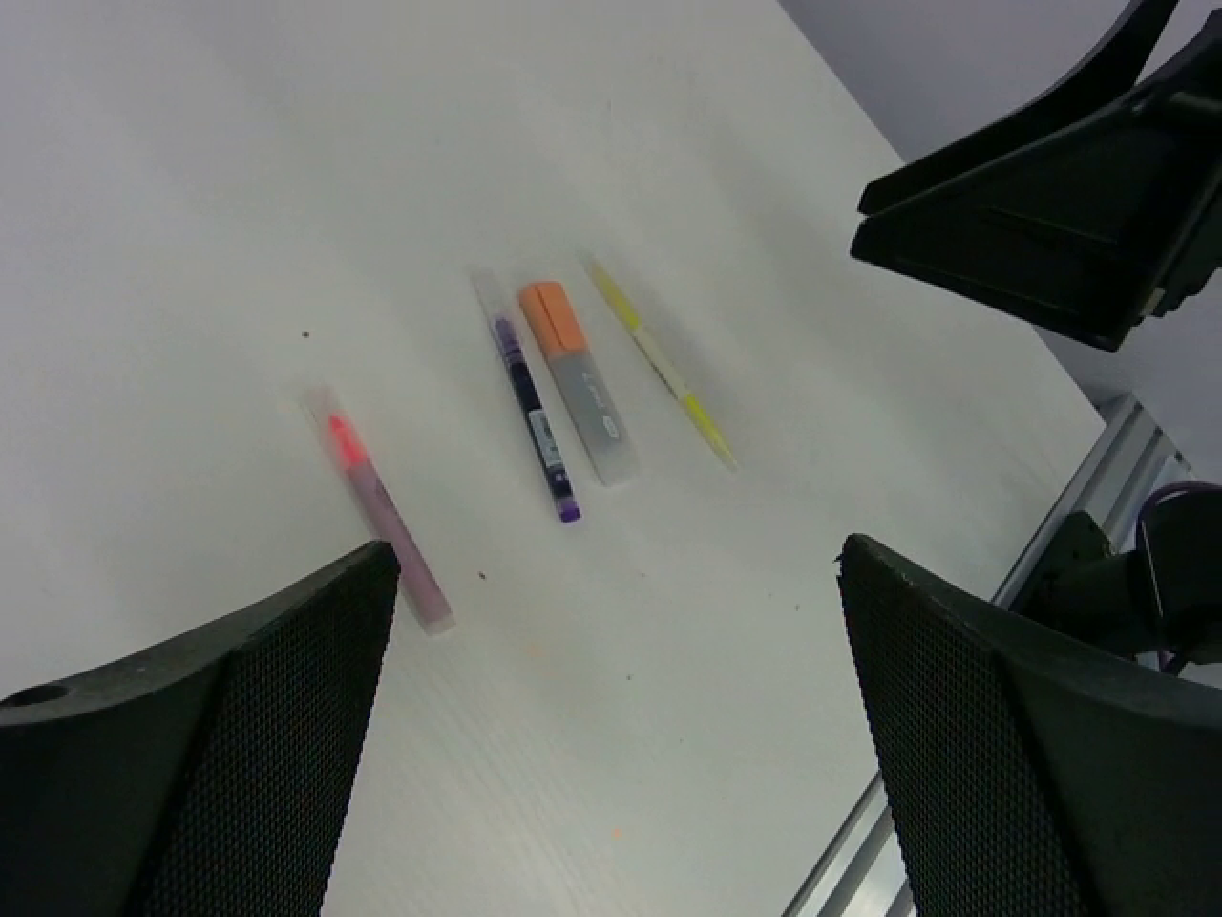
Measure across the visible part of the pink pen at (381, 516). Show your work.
Real size ≈ 12.1 cm
Endpoints: (315, 390), (442, 630)
Apparent size = √((442 − 315)² + (630 − 390)²) = 272 px
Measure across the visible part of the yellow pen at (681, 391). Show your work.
Real size ≈ 14.9 cm
Endpoints: (588, 260), (736, 467)
Apparent size = √((736 − 588)² + (467 − 260)²) = 254 px
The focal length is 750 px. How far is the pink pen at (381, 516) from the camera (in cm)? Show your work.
Distance from the camera = focal length × real size ÷ apparent size = 750 × 12.1 ÷ 272 = 33.4 cm
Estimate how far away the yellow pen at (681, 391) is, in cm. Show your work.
Distance from the camera = focal length × real size ÷ apparent size = 750 × 14.9 ÷ 254 = 44.0 cm
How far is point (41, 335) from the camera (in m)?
0.292
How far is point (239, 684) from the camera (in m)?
0.089
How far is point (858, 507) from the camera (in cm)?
46.9
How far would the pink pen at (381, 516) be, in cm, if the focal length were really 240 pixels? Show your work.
Distance from the camera = focal length × real size ÷ apparent size = 240 × 12.1 ÷ 272 = 10.7 cm
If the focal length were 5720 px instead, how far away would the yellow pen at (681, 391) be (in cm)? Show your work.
Distance from the camera = focal length × real size ÷ apparent size = 5720 × 14.9 ÷ 254 = 335.5 cm
